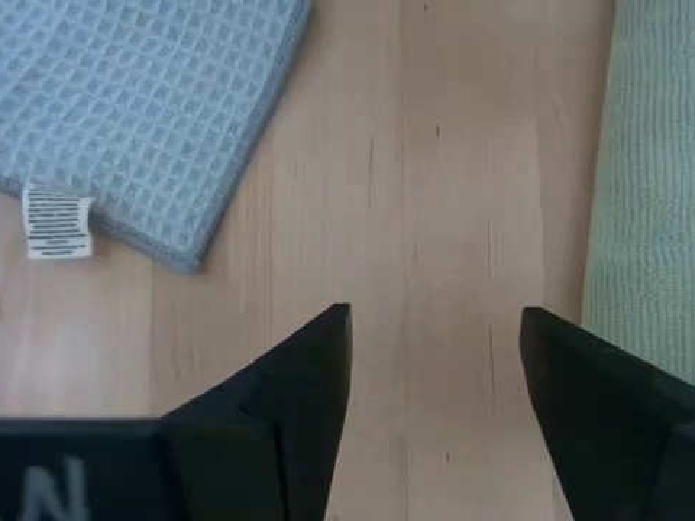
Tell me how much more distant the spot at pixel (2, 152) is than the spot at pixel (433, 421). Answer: 1.1 inches
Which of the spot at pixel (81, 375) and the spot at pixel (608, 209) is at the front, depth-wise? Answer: the spot at pixel (608, 209)
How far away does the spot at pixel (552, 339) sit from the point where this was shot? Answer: 3.5 inches
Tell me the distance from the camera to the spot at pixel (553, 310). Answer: 5.9 inches
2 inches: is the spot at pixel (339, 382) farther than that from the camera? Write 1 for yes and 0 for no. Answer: 1
